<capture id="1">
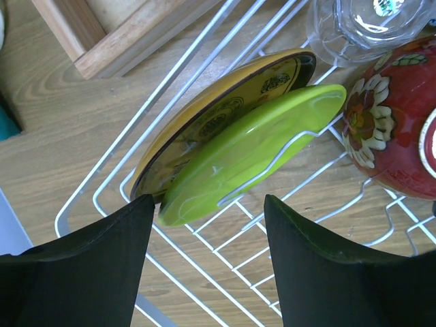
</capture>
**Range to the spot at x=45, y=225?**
36.5 cm.

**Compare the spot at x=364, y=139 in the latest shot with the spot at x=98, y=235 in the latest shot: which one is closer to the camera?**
The spot at x=98, y=235 in the latest shot.

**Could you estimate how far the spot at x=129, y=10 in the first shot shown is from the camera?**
24.0 cm.

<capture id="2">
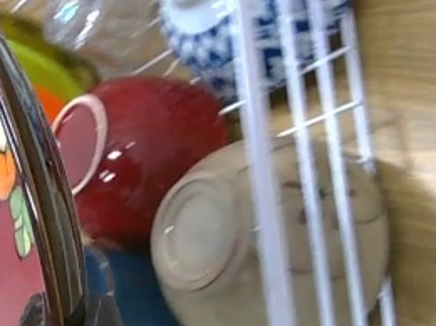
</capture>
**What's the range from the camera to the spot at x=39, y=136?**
11.7 cm.

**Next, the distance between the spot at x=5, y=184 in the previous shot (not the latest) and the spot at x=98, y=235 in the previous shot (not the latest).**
36.4 cm.

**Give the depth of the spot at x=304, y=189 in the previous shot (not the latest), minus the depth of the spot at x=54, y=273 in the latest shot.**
15.1 cm.

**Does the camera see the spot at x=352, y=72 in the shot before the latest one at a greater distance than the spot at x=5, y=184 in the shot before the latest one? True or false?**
False.

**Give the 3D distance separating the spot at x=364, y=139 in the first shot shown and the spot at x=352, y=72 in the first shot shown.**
7.2 cm.

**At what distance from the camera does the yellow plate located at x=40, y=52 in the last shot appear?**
42.2 cm.

